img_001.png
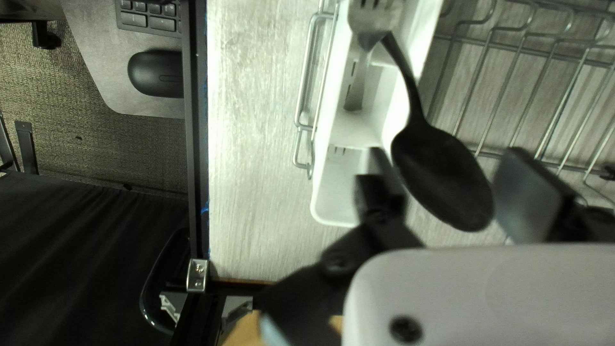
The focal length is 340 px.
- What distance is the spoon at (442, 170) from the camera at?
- 6.0 inches.
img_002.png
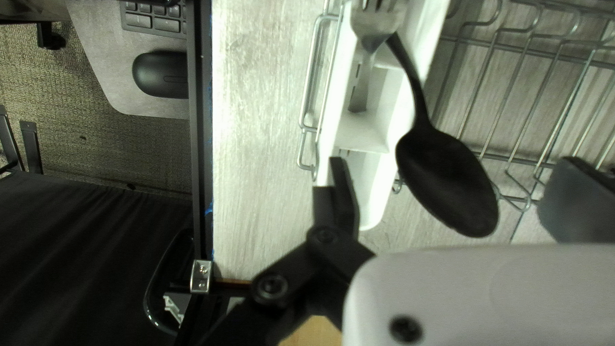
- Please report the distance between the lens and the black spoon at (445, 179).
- 6.0 inches.
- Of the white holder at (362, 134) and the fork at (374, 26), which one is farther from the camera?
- The white holder.
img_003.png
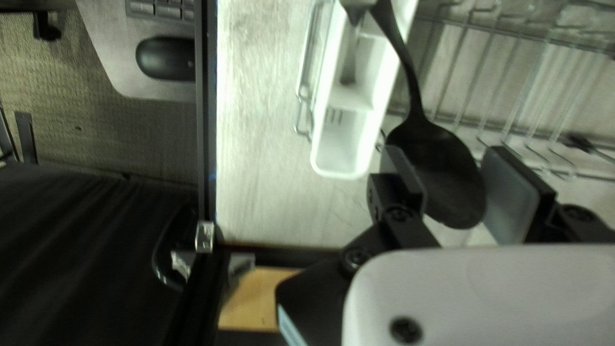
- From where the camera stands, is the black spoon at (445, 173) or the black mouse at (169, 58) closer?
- The black spoon.
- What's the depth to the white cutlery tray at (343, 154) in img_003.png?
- 11.0 inches.
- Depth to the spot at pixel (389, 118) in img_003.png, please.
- 13.8 inches.
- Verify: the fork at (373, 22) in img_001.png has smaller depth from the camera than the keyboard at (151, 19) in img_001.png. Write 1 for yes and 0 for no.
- 1
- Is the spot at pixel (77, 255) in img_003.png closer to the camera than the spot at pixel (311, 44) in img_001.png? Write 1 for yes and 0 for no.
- 0
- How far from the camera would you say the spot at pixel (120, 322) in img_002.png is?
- 31.4 inches.
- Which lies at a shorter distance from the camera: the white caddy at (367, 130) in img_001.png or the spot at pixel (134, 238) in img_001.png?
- The white caddy at (367, 130) in img_001.png.
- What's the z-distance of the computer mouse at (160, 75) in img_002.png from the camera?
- 19.1 inches.
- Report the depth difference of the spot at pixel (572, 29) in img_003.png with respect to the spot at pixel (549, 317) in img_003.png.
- 9.9 inches.
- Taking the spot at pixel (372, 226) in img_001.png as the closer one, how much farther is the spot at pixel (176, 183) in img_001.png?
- 48.1 inches.
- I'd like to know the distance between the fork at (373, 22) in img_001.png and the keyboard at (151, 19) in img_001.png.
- 15.6 inches.
